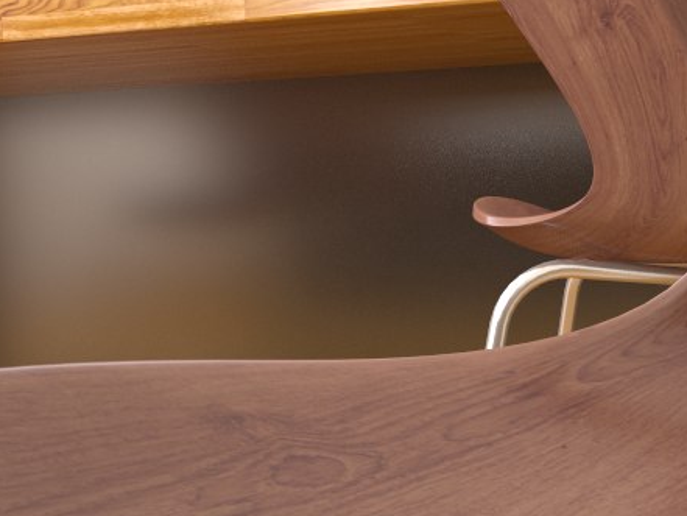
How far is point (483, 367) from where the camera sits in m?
0.26

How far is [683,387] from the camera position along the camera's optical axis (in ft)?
0.83

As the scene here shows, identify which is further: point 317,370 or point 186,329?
point 186,329

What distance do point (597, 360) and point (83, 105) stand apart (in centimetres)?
189

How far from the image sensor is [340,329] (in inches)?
77.9

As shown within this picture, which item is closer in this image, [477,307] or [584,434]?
[584,434]

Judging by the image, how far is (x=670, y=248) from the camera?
0.88 meters

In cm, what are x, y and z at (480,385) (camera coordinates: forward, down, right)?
(26, 2, 3)

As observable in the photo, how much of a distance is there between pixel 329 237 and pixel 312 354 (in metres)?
0.17

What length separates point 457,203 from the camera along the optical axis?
1.91 meters

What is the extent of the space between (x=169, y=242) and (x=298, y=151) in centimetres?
24

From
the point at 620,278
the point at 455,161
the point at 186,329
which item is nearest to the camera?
the point at 620,278

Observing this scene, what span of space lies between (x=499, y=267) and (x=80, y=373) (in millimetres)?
1704

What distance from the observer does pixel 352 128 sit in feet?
6.41

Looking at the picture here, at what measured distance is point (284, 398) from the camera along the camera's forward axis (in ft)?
0.79

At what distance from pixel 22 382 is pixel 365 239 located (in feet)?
5.77

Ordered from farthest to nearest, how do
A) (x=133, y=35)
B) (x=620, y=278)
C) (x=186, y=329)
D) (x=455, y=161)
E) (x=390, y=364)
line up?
(x=186, y=329) > (x=455, y=161) > (x=133, y=35) > (x=620, y=278) > (x=390, y=364)

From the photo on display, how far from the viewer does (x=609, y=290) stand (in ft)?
6.10

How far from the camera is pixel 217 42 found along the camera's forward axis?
1392 millimetres

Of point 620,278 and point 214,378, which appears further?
point 620,278

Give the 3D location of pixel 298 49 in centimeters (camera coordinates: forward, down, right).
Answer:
(150, -22, -5)

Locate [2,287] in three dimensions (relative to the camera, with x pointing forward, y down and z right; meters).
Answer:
(2.15, 0.05, -0.54)

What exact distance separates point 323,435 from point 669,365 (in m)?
0.07
